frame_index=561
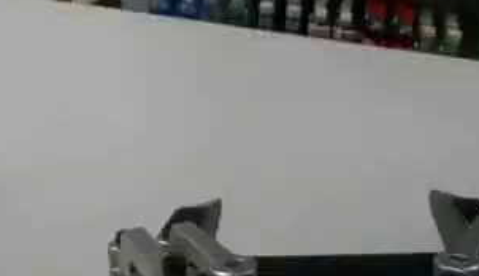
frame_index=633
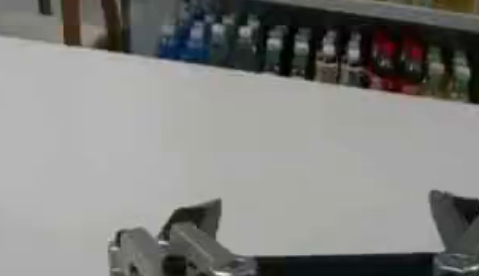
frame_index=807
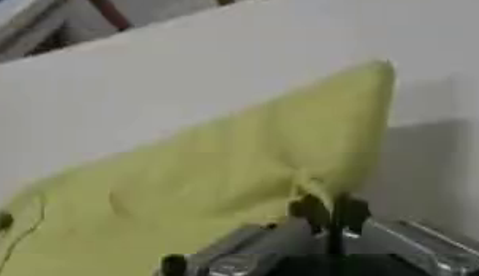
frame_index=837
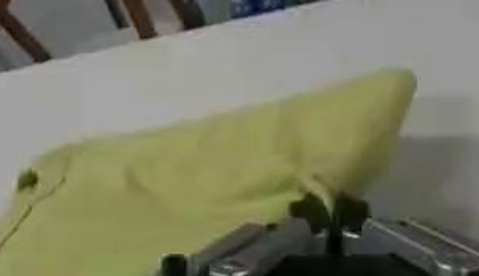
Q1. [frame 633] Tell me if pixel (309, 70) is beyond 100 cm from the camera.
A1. yes

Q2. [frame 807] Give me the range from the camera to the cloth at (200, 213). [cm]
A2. about 28.9 cm

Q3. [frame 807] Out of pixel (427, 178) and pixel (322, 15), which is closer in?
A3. pixel (427, 178)

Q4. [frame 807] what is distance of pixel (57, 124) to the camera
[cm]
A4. about 49.8 cm

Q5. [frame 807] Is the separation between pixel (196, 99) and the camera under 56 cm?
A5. yes

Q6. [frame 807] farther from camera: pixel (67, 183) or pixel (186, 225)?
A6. pixel (67, 183)

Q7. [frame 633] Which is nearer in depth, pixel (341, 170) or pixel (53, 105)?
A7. pixel (341, 170)

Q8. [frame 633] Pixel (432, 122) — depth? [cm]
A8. about 55.7 cm

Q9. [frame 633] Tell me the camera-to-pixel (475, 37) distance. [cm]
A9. about 139.4 cm

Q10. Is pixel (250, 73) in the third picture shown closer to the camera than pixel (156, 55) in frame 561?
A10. yes

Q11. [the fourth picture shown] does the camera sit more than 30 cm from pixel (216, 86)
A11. yes

